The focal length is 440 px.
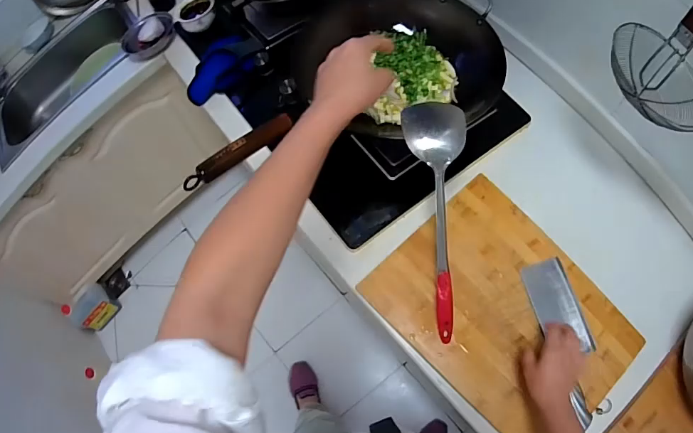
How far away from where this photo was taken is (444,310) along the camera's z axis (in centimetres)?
62.9

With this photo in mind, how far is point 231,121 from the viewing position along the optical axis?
0.827 metres

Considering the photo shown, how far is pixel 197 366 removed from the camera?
0.236 metres

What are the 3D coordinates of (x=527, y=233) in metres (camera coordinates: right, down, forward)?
(0.306, 0.024, 0.699)

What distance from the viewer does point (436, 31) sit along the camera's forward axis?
763mm

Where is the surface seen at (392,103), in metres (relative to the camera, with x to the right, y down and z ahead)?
(0.075, -0.193, 0.727)

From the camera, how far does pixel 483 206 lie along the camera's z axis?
0.719 meters

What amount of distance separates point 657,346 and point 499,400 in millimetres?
324

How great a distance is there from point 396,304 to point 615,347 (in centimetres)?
38.6

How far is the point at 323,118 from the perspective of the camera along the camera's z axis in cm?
39.2

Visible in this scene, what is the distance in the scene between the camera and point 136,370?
0.224 meters

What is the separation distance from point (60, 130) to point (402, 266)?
2.998ft

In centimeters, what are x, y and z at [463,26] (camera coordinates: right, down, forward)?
(20.0, -35.3, 72.2)

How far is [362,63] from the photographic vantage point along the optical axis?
0.415m

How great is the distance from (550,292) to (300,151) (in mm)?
496

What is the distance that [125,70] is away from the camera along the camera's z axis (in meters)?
0.932
